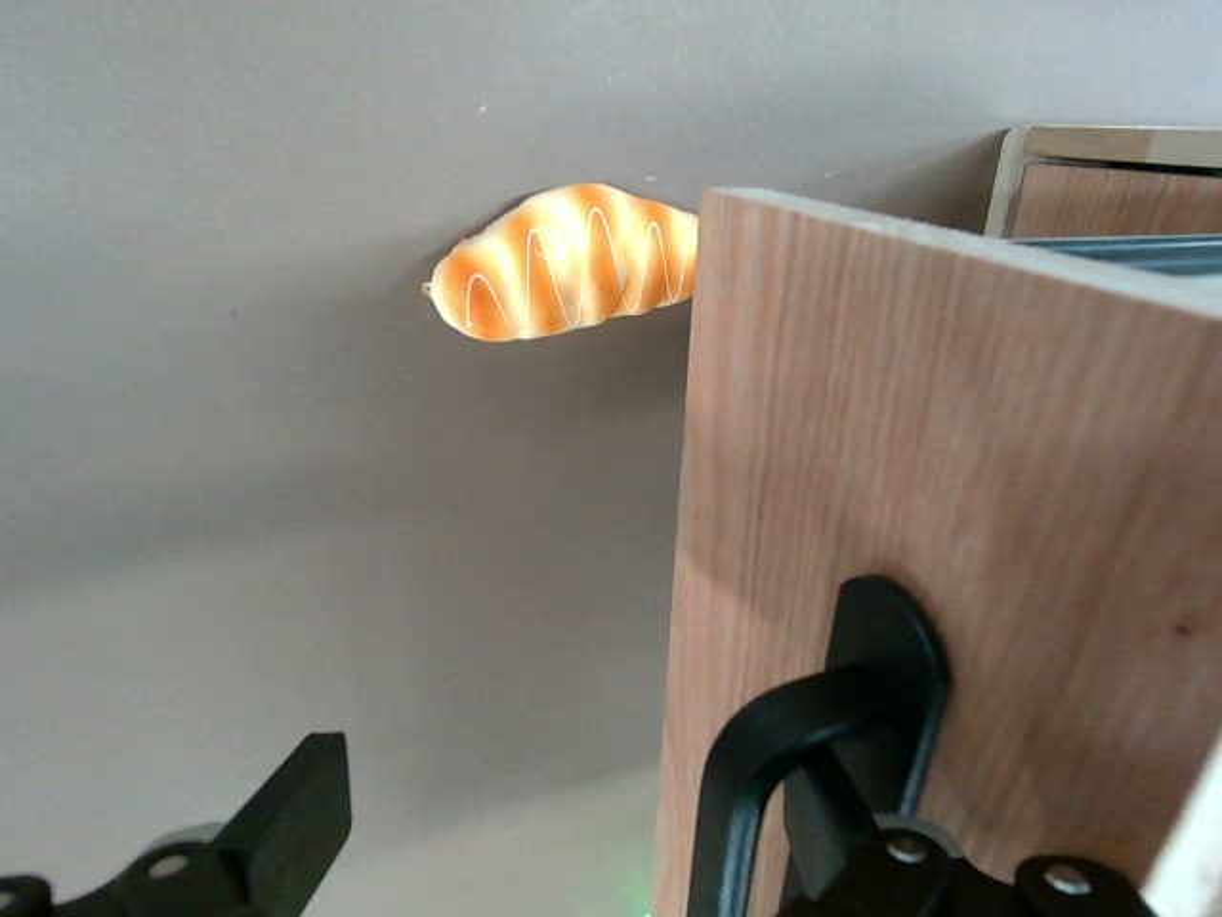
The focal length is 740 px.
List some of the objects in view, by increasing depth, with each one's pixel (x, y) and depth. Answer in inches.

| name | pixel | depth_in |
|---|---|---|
| wooden drawer | [1028, 444] | 4.4 |
| bread roll | [566, 258] | 12.4 |

